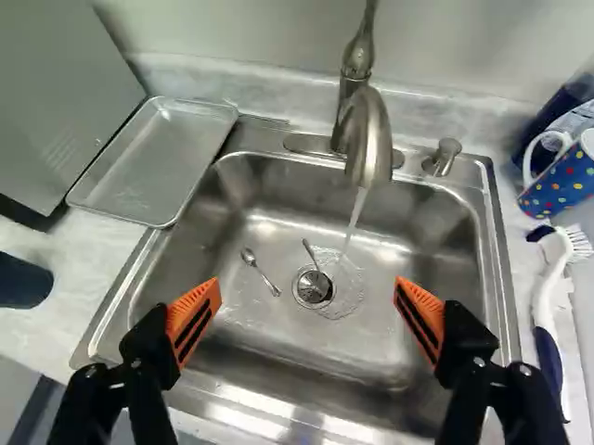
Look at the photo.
Can I get the width of the drain?
(A) 20.5 cm
(B) 5.6 cm
(C) 10.7 cm
(D) 39.3 cm
=> C
If I drew a straight line from the spoon at (248,257) to the dotted blue mug at (549,194), how long would it be?
(A) 62.7 cm
(B) 130.3 cm
=> A
Estimate the real-world distance between the faucet at (362,133) and the shallow metal tray at (143,180).
(A) 18.1 cm
(B) 46.2 cm
(C) 28.9 cm
(D) 11.4 cm
=> B
